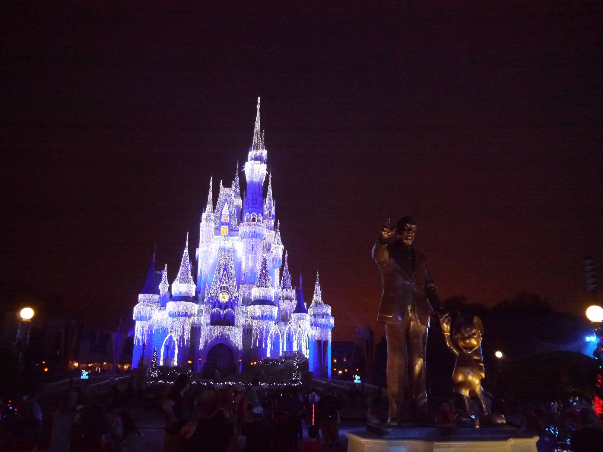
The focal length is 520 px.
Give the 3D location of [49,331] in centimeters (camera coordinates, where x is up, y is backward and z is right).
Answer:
(-1132, -5541, -2700)

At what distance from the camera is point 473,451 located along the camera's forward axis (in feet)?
17.7

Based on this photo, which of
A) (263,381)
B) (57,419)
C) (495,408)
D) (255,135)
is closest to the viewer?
(57,419)

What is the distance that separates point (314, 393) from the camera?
16.7 m

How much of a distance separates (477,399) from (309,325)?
47.8 meters

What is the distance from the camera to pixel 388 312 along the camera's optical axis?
20.1 ft

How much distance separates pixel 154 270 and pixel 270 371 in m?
18.0

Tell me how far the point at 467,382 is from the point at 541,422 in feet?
11.5

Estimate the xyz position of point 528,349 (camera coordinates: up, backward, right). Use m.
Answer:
(-9.47, -39.47, 17.32)

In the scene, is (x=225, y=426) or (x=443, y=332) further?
(x=443, y=332)

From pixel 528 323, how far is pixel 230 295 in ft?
85.1

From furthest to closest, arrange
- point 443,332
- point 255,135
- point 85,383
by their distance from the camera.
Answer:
point 255,135, point 85,383, point 443,332

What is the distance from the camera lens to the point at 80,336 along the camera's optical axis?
67.8 meters

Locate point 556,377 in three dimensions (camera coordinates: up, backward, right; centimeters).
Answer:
(-530, -1802, 891)

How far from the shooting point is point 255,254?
54.8 m

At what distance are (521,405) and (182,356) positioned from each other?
32610 mm

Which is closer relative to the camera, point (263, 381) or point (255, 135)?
point (263, 381)

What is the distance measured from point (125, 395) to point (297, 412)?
12.9 m

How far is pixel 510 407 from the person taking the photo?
58.5ft

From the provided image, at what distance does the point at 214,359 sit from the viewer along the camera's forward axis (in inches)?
1881

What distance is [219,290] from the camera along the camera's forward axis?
4875 cm

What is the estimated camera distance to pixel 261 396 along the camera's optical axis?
70.1 ft

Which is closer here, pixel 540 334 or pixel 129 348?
pixel 540 334
